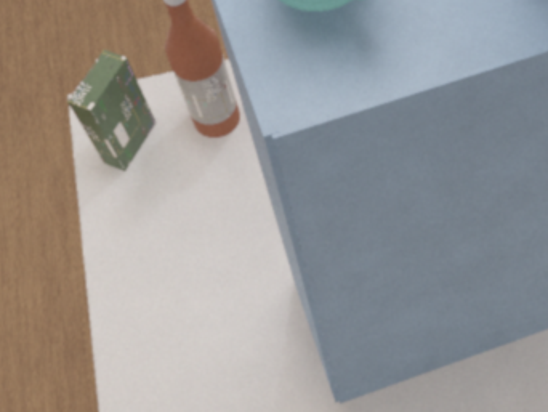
Operator: Estimate the camera's range to the bottle at pixel (199,66). (in m)
Robot: 1.24 m
Operator: Okay, point (386,351) versus point (138,121): which one's closer to the camera?
Robot: Point (386,351)
Operator: How far are point (156,44) and the box at pixel (112,109) from each other in m?
Robot: 1.10 m
Operator: Give me the direct distance from point (197,116) to the bottle at pixel (199,66). (in m)
Robot: 0.13 m
Operator: Does point (197,93) appear deeper in the image than point (524,313)?
Robot: Yes
Operator: Range to the box at pixel (112,109) in m?
Robot: 1.30 m
Operator: how about point (197,116), is it farther than 3 m from the camera
Robot: No
